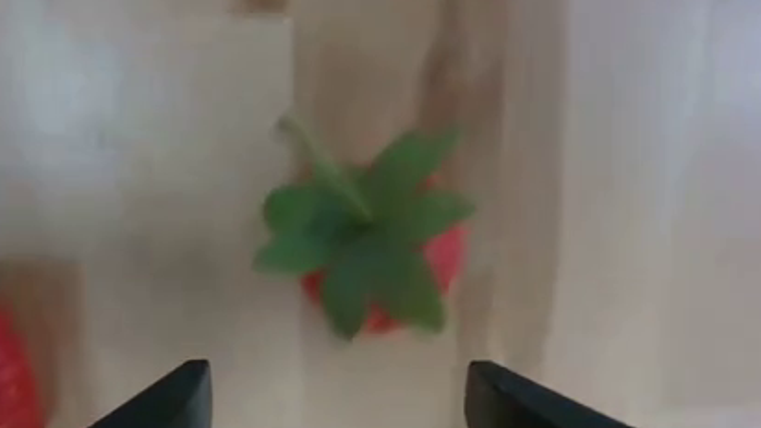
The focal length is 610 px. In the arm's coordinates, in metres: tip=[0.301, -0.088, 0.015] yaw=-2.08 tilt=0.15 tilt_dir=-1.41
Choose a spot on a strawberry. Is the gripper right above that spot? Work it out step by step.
Strawberry: pixel (370, 259)
Spot straight below the gripper: (334, 340)
Offset right in the image ≈ 0.007 m
Offset up in the image ≈ 0.019 m
Image right, in the arm's axes = (cos(yaw), sin(yaw)) = (cos(-2.08), sin(-2.08)) = (-0.487, -0.873)
Image up, in the arm's axes = (-sin(yaw), cos(yaw)) = (0.873, -0.487)
Move = offset right × image right + offset up × image up = 0.007 × (-0.487, -0.873) + 0.019 × (0.873, -0.487) = (0.013, -0.015) m
Goal = tip + move = (0.301, -0.088) + (0.013, -0.015) = (0.314, -0.103) m
Distance to move = √(0.013² + (-0.015)²) = 0.01985 m
Lined up (within 0.02 m)? 0.01985 < 0.02, so yes
